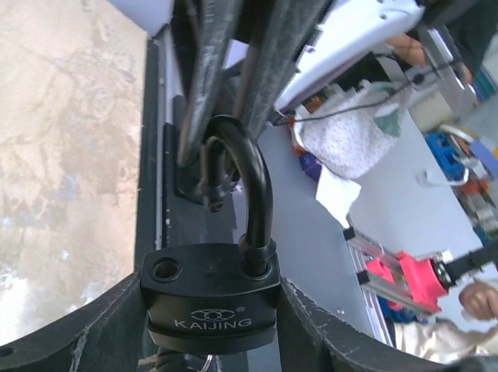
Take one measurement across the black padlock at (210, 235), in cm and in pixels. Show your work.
Physical span ≈ 8.4 cm
Edges: (210, 121), (210, 353)
Span in the image = 353 - 121 = 232 px
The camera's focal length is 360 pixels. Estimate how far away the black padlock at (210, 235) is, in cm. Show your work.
Depth = focal length · physical span / span in the image = 360 · 8.4 / 232 = 13.0 cm
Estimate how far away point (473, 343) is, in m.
1.00
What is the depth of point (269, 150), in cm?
75.2
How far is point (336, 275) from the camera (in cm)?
71.4
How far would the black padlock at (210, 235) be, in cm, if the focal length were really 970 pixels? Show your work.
Depth = focal length · physical span / span in the image = 970 · 8.4 / 232 = 35.1 cm
